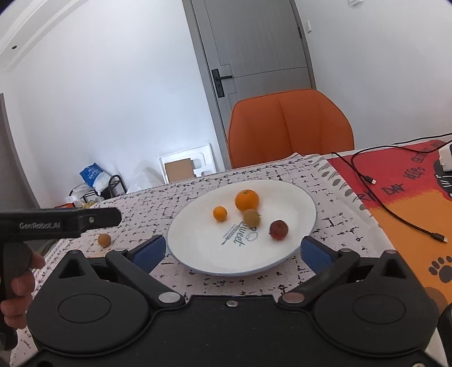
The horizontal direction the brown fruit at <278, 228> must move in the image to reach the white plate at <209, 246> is left.
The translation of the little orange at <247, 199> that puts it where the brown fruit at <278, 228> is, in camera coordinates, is 36 millimetres to the right, 34 millimetres down and 65 millimetres back.
